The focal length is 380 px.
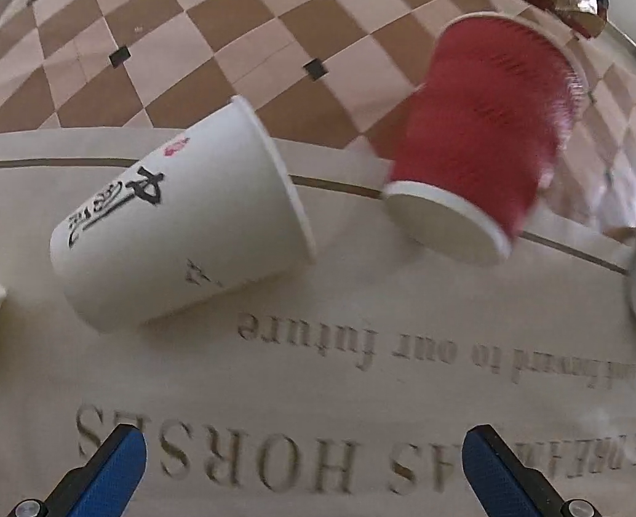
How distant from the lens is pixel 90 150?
17.6cm

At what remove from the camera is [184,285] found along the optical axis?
12.6 centimetres

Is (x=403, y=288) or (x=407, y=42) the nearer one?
(x=403, y=288)

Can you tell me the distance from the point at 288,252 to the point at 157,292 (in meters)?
0.048

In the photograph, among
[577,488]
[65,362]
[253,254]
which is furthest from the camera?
[577,488]

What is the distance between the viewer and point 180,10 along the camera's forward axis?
0.204m

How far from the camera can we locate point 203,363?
165 millimetres

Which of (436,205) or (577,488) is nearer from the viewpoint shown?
(436,205)

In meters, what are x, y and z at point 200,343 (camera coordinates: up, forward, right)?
(-0.039, 0.167, -0.054)

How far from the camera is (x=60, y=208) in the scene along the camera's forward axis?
168 mm

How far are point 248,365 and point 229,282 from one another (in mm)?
54

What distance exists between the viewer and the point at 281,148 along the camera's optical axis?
0.193 m

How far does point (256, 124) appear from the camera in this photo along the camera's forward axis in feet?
0.381

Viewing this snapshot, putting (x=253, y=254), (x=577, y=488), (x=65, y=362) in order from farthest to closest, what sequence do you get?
1. (x=577, y=488)
2. (x=65, y=362)
3. (x=253, y=254)

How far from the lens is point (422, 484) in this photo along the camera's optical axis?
0.558 feet

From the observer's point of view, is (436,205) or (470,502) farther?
(470,502)

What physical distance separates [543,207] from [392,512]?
0.680 feet

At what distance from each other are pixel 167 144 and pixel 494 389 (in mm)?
200

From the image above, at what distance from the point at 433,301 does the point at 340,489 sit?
107mm

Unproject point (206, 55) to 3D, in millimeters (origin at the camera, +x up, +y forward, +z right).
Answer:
(125, 199, -64)

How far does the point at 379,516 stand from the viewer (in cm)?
16.3

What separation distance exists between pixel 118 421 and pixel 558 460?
10.42 inches

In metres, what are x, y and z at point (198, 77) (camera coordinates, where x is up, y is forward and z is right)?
(0.107, 0.195, -0.067)
